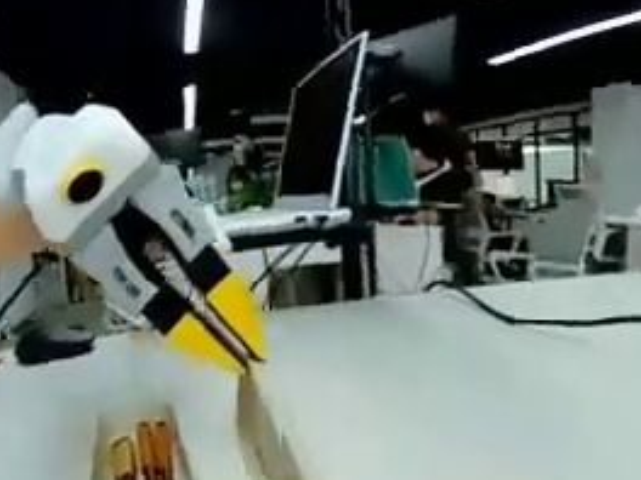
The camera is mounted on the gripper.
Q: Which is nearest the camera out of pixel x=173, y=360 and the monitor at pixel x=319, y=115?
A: pixel x=173, y=360
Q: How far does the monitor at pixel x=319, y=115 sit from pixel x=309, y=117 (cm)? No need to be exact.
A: 6 centimeters
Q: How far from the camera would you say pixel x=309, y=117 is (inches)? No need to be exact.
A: 32 inches
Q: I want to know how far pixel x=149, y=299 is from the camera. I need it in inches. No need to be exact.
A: 11 inches
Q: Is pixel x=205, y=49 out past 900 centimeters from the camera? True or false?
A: false
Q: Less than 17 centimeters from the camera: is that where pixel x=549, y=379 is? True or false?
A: false
